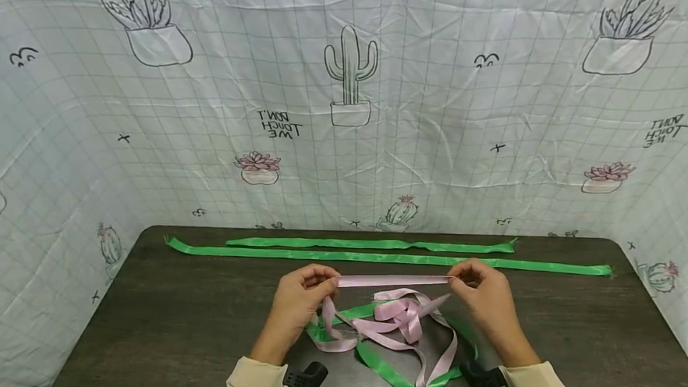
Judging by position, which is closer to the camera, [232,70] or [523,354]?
[523,354]

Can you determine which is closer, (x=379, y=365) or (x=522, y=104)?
(x=522, y=104)

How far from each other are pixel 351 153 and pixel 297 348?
35.8cm

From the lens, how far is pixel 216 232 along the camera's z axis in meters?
0.797

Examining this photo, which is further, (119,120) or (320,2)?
(119,120)

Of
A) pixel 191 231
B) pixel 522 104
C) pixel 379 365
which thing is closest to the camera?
pixel 522 104

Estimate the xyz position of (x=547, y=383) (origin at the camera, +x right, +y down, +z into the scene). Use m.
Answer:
(0.223, 0.232, 0.408)

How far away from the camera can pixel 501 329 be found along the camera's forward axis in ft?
1.492

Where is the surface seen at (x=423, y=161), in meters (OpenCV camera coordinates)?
(0.134, -0.060, 0.629)

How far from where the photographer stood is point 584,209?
68.5 centimetres

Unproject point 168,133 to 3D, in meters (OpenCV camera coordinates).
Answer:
(-0.279, -0.105, 0.610)

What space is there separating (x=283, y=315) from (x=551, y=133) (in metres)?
0.497

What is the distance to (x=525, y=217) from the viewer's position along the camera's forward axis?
725 millimetres

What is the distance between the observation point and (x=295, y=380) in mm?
478

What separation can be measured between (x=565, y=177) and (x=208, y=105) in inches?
23.55

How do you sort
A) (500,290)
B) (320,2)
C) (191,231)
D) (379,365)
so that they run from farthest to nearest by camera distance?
(191,231)
(379,365)
(500,290)
(320,2)

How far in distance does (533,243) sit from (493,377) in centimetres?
37.2

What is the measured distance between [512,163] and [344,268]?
1.173 feet

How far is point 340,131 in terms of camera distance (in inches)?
22.86

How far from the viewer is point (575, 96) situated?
521 mm

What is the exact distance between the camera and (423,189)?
67.8 cm

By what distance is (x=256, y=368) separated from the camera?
46.1 centimetres

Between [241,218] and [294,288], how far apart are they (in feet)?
0.978
